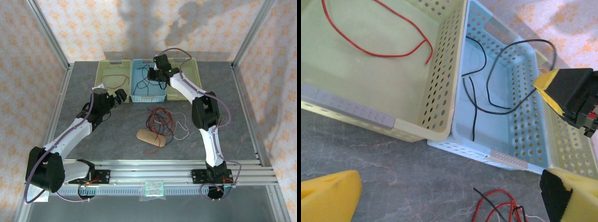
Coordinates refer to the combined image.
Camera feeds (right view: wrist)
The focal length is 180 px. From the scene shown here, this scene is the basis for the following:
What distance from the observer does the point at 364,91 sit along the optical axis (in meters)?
0.250

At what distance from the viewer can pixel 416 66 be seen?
1.035ft

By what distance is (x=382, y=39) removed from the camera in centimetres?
29.4

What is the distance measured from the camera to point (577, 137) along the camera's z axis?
475 millimetres

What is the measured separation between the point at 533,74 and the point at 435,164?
0.972ft

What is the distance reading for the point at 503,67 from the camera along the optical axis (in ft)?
1.568

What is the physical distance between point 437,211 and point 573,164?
15.45 inches

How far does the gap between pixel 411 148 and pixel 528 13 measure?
0.421 m

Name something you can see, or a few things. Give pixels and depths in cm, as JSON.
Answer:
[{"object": "blue basket", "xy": [533, 134], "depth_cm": 35.2}, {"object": "yellow-green basket", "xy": [440, 83], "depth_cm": 27.2}, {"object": "grey strips", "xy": [352, 109], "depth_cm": 15.9}]

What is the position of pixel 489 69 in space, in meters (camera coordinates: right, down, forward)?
(0.103, -0.102, 0.442)

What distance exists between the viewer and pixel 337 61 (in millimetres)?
242

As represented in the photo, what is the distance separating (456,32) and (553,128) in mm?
420

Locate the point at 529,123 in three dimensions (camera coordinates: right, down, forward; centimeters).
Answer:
(16.7, 2.4, 36.9)

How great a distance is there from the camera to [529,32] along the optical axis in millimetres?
482

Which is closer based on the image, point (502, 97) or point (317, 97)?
point (317, 97)

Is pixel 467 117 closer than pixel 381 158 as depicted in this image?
No

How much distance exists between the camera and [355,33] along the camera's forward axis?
10.63 inches

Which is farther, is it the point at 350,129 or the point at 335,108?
the point at 350,129
